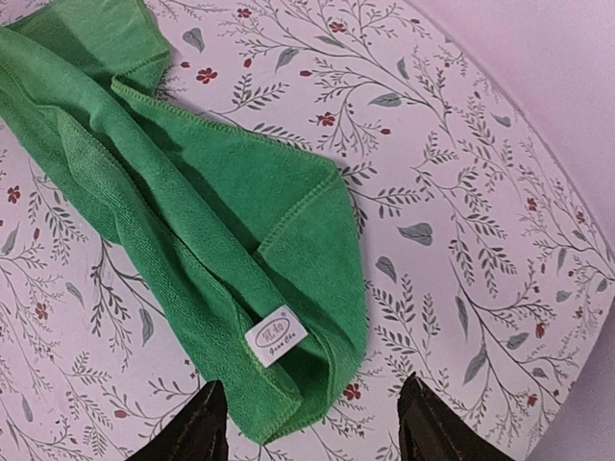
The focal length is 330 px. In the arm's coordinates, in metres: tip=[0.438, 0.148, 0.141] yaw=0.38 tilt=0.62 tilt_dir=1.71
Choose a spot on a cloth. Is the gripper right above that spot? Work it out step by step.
Cloth: at (195, 436)
Spot straight below the gripper: (285, 340)
Gap right in the image ≈ -0.033 m
Gap up in the image ≈ -0.003 m
Image right, in the arm's axes = (cos(yaw), sin(yaw)) = (cos(0.38), sin(0.38)) = (0.929, 0.371)
Image up, in the arm's axes = (-sin(yaw), cos(yaw)) = (-0.371, 0.929)
Move = gap right * image right + gap up * image up = -0.033 * (0.929, 0.371) + (-0.003) * (-0.371, 0.929) = (-0.030, -0.015) m
Goal = tip + move = (0.438, 0.148) + (-0.030, -0.015) = (0.408, 0.133) m
Distance to move = sqrt((-0.030)^2 + (-0.015)^2) = 0.034 m
Lined up (within 0.02 m)? 0.034 >= 0.02, so no
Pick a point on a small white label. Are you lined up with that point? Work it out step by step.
Small white label: at (279, 331)
Spot straight below the gripper: (285, 340)
Gap right in the image ≈ -0.004 m
Gap up in the image ≈ 0.005 m
Image right, in the arm's axes = (cos(yaw), sin(yaw)) = (cos(0.38), sin(0.38)) = (0.929, 0.371)
Image up, in the arm's axes = (-sin(yaw), cos(yaw)) = (-0.371, 0.929)
Move = gap right * image right + gap up * image up = -0.004 * (0.929, 0.371) + 0.005 * (-0.371, 0.929) = (-0.006, 0.003) m
Goal = tip + move = (0.438, 0.148) + (-0.006, 0.003) = (0.432, 0.151) m
Distance to move = sqrt((-0.006)^2 + 0.003^2) = 0.007 m
Lined up (within 0.02 m)? 0.007 < 0.02, so yes
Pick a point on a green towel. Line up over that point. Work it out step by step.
Green towel: at (233, 221)
Spot straight below the gripper: (285, 340)
Gap right in the image ≈ -0.032 m
Gap up in the image ≈ 0.079 m
Image right, in the arm's axes = (cos(yaw), sin(yaw)) = (cos(0.38), sin(0.38)) = (0.929, 0.371)
Image up, in the arm's axes = (-sin(yaw), cos(yaw)) = (-0.371, 0.929)
Move = gap right * image right + gap up * image up = -0.032 * (0.929, 0.371) + 0.079 * (-0.371, 0.929) = (-0.059, 0.062) m
Goal = tip + move = (0.438, 0.148) + (-0.059, 0.062) = (0.379, 0.210) m
Distance to move = sqrt((-0.059)^2 + 0.062^2) = 0.086 m
Lined up before moving (within 0.02 m)? 0.086 >= 0.02, so no
